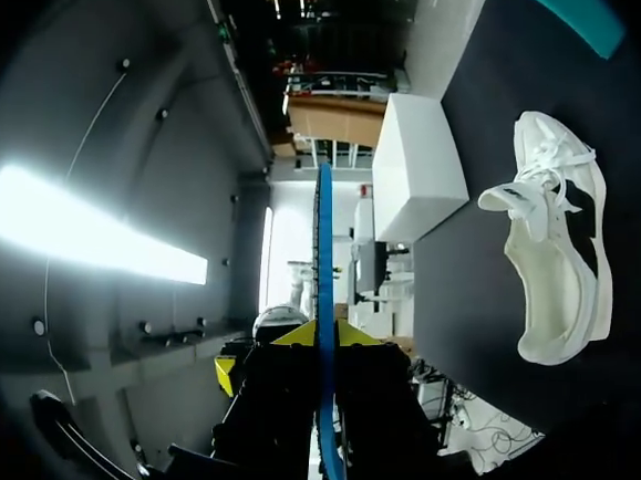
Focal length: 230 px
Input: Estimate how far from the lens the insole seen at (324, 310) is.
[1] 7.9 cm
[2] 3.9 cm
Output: [1] 7.9 cm
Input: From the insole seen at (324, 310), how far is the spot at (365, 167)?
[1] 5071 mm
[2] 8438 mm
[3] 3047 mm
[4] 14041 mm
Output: [1] 5071 mm
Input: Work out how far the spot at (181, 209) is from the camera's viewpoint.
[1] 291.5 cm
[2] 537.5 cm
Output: [1] 291.5 cm
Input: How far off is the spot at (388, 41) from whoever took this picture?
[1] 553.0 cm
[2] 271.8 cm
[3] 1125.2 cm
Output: [2] 271.8 cm
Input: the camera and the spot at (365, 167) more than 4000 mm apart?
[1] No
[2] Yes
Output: [2] Yes
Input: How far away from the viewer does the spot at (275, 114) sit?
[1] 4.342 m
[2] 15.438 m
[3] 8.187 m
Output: [1] 4.342 m
